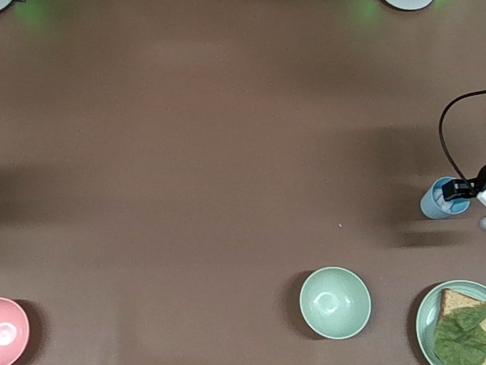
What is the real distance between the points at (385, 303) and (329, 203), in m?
0.225
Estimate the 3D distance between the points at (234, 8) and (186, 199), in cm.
49.6
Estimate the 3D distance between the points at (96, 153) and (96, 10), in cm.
38.0
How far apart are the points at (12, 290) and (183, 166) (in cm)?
43.4
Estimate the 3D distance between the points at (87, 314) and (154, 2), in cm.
74.8
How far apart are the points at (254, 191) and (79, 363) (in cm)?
49.2
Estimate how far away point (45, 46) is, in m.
1.240
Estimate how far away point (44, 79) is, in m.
1.211
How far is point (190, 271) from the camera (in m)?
1.050
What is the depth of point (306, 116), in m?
1.165
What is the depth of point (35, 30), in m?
1.261
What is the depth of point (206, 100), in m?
1.184
